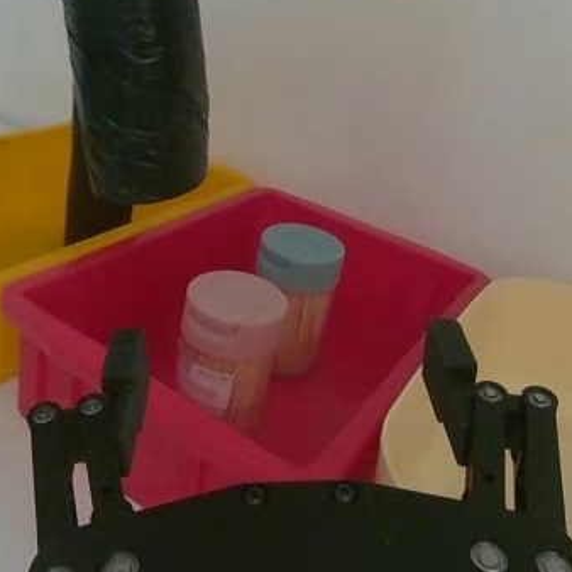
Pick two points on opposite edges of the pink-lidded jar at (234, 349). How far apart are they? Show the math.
True span: about 4.5 cm
Opposite edges: (181, 336), (273, 359)
Apparent span = sqrt((273 - 181)^2 + (359 - 336)^2) = 95 px
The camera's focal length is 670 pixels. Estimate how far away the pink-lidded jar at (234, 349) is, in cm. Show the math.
Distance from the camera = focal length * true span / apparent span = 670 * 4.5 / 95 = 31.7 cm
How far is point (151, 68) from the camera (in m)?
0.20
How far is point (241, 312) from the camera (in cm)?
31.2
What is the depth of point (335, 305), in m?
0.48
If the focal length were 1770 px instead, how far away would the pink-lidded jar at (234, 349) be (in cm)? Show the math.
Distance from the camera = focal length * true span / apparent span = 1770 * 4.5 / 95 = 83.8 cm
